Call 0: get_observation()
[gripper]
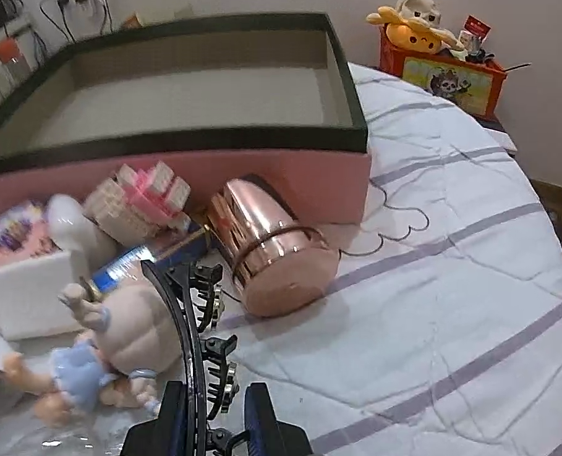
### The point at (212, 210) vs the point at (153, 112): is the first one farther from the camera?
Nope.

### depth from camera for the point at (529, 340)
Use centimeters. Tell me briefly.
The point at (529, 340) is at a depth of 15.8 cm.

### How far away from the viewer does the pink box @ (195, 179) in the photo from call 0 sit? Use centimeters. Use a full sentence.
From the lens, the pink box @ (195, 179) in the photo from call 0 is about 19.2 cm away.

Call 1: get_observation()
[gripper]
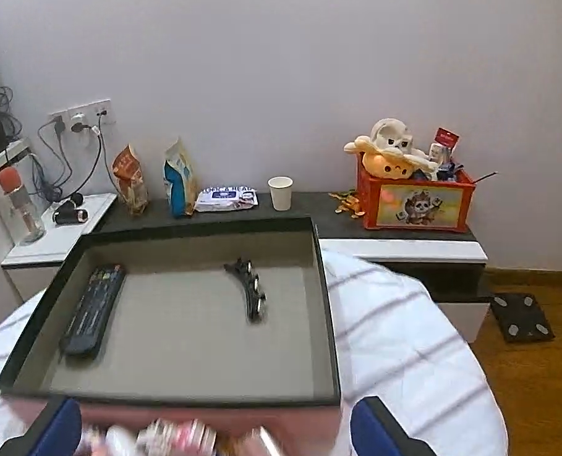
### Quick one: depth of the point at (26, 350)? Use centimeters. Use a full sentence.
The camera is separated from the point at (26, 350) by 28.1 cm.

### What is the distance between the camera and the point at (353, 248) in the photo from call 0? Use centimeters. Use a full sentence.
From where the picture was taken, the point at (353, 248) in the photo from call 0 is about 19.9 cm away.

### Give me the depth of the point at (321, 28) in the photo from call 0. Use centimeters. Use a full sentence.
From the lens, the point at (321, 28) in the photo from call 0 is about 33.9 cm away.

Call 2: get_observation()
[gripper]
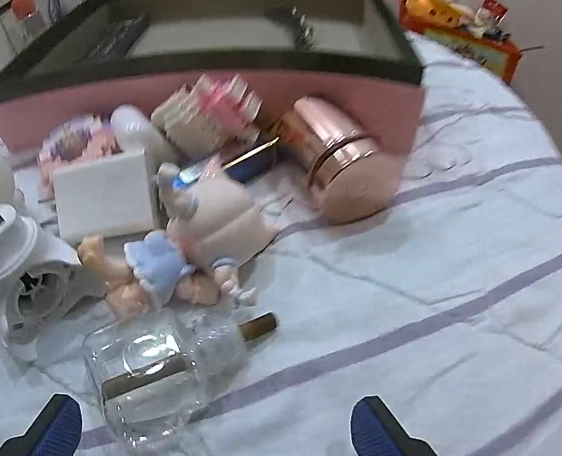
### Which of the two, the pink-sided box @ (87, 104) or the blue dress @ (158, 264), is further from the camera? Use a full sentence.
Between the blue dress @ (158, 264) and the pink-sided box @ (87, 104), the one that lies farther from the camera is the pink-sided box.

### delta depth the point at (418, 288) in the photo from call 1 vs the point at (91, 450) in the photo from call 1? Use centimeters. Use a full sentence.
Relative to the camera, the point at (418, 288) in the photo from call 1 is deeper than the point at (91, 450) in the photo from call 1 by 18.5 cm.

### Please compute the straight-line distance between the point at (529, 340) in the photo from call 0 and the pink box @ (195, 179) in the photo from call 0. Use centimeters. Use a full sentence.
The real-world distance between the point at (529, 340) in the photo from call 0 and the pink box @ (195, 179) in the photo from call 0 is approximately 19.0 cm.

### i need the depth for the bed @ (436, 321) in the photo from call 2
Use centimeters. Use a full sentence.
The camera is separated from the bed @ (436, 321) in the photo from call 2 by 15.1 cm.

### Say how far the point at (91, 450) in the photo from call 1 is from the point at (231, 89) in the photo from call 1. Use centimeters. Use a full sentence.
The Euclidean distance from the point at (91, 450) in the photo from call 1 to the point at (231, 89) in the photo from call 1 measures 107.8 cm.

